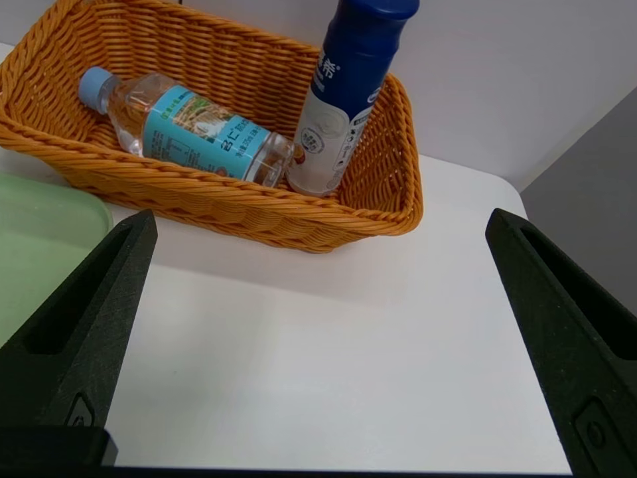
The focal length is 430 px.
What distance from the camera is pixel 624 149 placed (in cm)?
63.5

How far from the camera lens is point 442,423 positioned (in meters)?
0.312

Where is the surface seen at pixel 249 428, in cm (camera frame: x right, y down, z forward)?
(-4.3, 11.9, 26.6)

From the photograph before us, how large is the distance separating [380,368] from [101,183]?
24.2cm

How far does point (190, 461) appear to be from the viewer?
24.4cm

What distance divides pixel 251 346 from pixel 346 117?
6.79 inches

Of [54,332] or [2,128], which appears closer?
[54,332]

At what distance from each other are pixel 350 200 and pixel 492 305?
15.7 centimetres

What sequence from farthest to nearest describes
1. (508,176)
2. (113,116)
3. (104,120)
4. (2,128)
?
(508,176)
(104,120)
(113,116)
(2,128)

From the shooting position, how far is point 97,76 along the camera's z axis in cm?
32.2

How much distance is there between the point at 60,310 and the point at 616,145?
74.3 cm

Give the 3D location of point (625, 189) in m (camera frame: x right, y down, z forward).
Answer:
(0.449, -0.073, 0.668)

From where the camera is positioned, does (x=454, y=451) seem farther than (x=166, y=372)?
Yes

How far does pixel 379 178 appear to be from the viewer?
1.167ft

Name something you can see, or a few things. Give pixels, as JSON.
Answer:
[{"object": "navy cap", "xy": [384, 7]}, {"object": "clear water bottle", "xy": [193, 132]}]

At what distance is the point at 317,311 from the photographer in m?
0.332

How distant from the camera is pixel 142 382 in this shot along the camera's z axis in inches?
10.23

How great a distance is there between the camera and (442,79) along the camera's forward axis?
421mm
